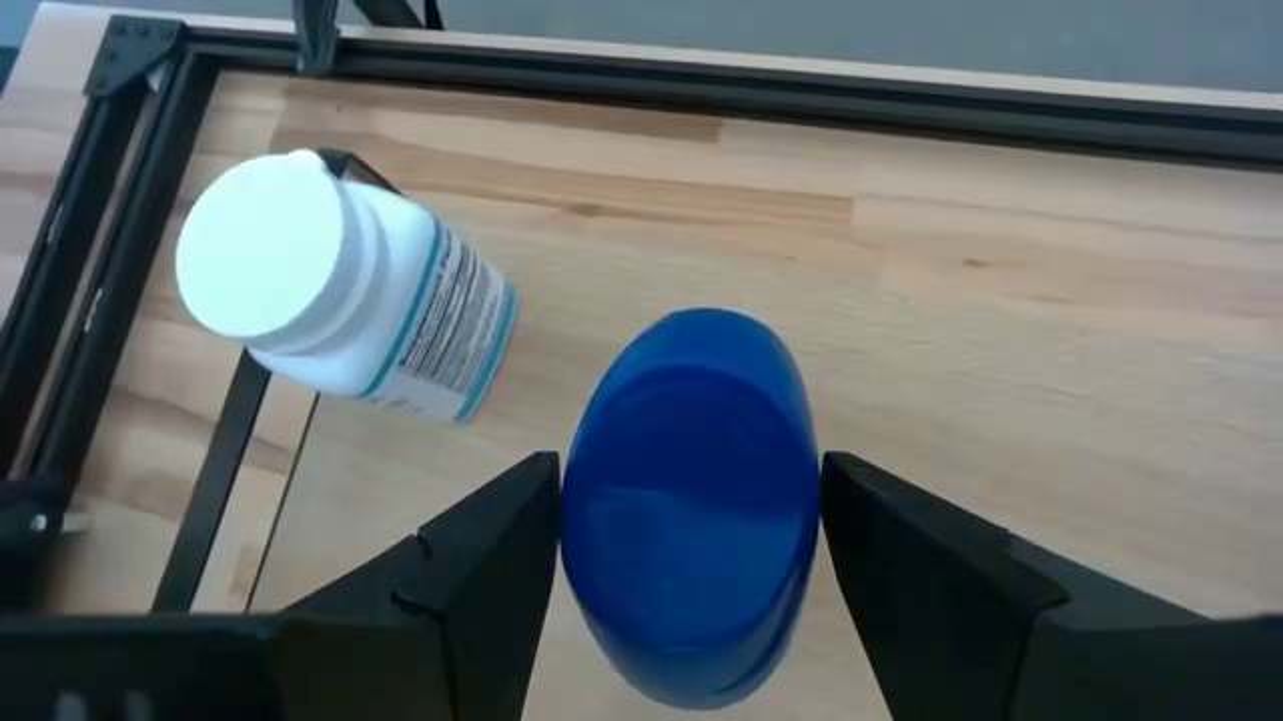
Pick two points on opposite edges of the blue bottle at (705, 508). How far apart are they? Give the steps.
True size ≈ 3.7 cm
Edge pixels: (561, 498), (817, 517)
Size in pixels = √((817 − 561)² + (517 − 498)²) = 257 px
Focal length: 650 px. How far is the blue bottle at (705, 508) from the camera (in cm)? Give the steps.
Depth = focal length × true size ÷ size in pixels = 650 × 3.7 ÷ 257 = 9.4 cm
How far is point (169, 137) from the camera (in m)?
0.43
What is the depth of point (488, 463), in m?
0.35
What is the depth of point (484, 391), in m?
0.20
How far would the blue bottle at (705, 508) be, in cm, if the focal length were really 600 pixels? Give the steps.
Depth = focal length × true size ÷ size in pixels = 600 × 3.7 ÷ 257 = 8.6 cm
